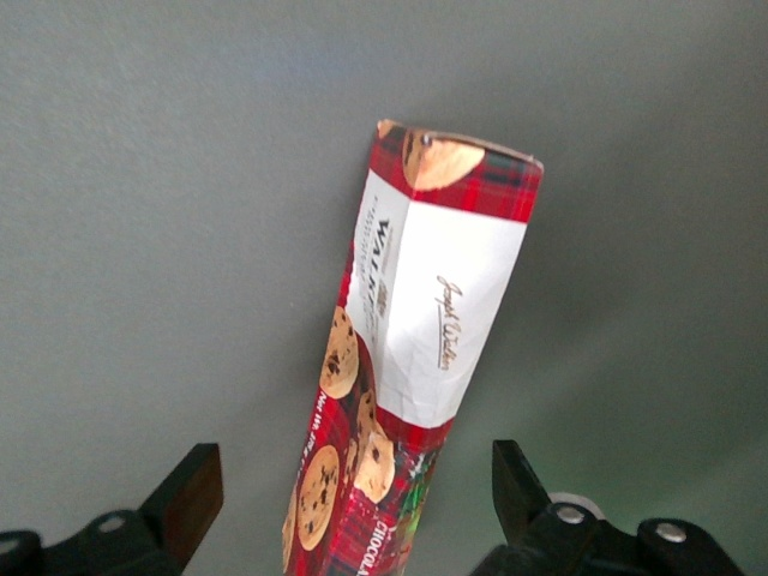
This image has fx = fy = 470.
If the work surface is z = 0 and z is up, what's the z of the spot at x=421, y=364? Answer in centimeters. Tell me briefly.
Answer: Measured up from the work surface, the spot at x=421, y=364 is at 9.1 cm.
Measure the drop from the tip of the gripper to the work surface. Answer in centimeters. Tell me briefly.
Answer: To bring its tips level with the work surface, the hand must descend 8.5 cm.
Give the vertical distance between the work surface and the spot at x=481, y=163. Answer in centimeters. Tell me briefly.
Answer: The spot at x=481, y=163 is 8.7 cm above the work surface.
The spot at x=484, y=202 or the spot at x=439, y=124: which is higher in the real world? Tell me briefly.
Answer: Of the spot at x=484, y=202 and the spot at x=439, y=124, the spot at x=484, y=202 is higher.
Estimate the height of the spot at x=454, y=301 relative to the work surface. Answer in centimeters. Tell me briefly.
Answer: Measured up from the work surface, the spot at x=454, y=301 is at 9.0 cm.
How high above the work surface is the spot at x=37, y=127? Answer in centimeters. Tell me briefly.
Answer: Measured up from the work surface, the spot at x=37, y=127 is at 0.0 cm.
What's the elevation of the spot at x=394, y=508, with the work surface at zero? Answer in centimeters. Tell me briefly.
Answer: Measured up from the work surface, the spot at x=394, y=508 is at 9.3 cm.
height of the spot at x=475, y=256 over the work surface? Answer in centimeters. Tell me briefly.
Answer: Relative to the work surface, the height of the spot at x=475, y=256 is 8.8 cm.
